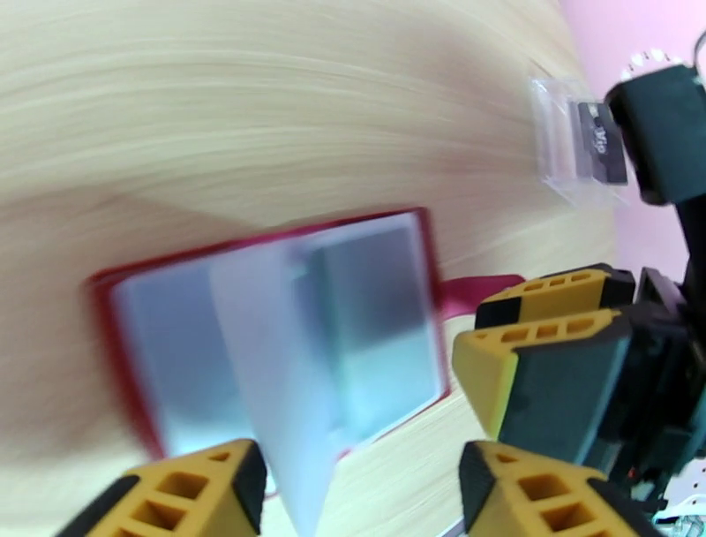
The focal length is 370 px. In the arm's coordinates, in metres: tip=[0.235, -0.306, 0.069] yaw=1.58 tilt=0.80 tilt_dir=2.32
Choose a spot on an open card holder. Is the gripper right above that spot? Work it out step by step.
Open card holder: at (379, 309)
Spot straight below the gripper: (278, 408)
Error right in the image: about 0.048 m
Error up in the image: about 0.036 m
Image right, in the arm's axes = (cos(yaw), sin(yaw)) = (cos(1.58), sin(1.58)) = (-0.009, 1.000)
Image up, in the arm's axes = (-sin(yaw), cos(yaw)) = (-1.000, -0.009)
Move = error right * image right + error up * image up = 0.048 * (-0.009, 1.000) + 0.036 * (-1.000, -0.009) = (-0.036, 0.048) m
New position = tip + move = (0.235, -0.306) + (-0.036, 0.048) = (0.199, -0.258) m
Length of the move = sqrt((-0.036)^2 + 0.048^2) = 0.060 m
Lined up (within 0.02 m)? 0.060 >= 0.02, so no
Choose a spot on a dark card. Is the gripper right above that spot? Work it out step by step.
Dark card: at (602, 140)
Spot straight below the gripper: (278, 408)
Error right in the image: about 0.295 m
Error up in the image: about 0.181 m
Image right, in the arm's axes = (cos(yaw), sin(yaw)) = (cos(1.58), sin(1.58)) = (-0.009, 1.000)
Image up, in the arm's axes = (-sin(yaw), cos(yaw)) = (-1.000, -0.009)
Move = error right * image right + error up * image up = 0.295 * (-0.009, 1.000) + 0.181 * (-1.000, -0.009) = (-0.184, 0.293) m
New position = tip + move = (0.235, -0.306) + (-0.184, 0.293) = (0.051, -0.013) m
Length of the move = sqrt((-0.184)^2 + 0.293^2) = 0.346 m
Lined up (within 0.02 m)? 0.346 >= 0.02, so no
